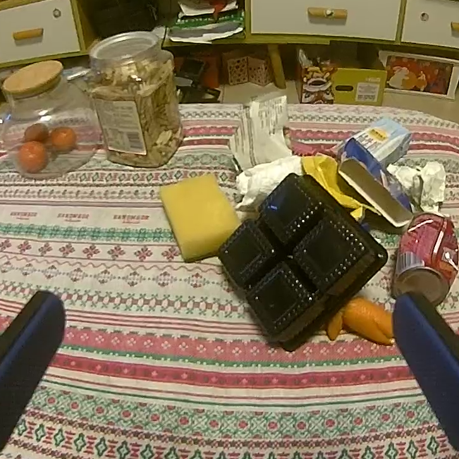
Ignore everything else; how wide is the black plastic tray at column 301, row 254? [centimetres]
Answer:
roughly 10.5cm
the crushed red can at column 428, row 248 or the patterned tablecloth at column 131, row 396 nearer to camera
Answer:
the patterned tablecloth
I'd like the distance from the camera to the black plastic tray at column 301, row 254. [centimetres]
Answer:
roughly 28.6cm
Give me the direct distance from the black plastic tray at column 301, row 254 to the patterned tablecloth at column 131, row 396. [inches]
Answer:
roughly 6.7in
